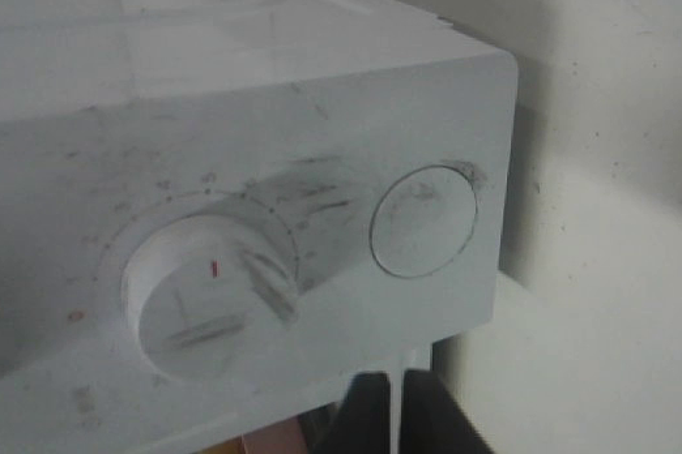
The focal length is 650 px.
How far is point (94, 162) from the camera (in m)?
0.133
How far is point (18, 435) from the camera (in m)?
0.153
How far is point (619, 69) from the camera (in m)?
0.168
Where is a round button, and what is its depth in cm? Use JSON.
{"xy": [422, 217], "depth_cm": 18.1}
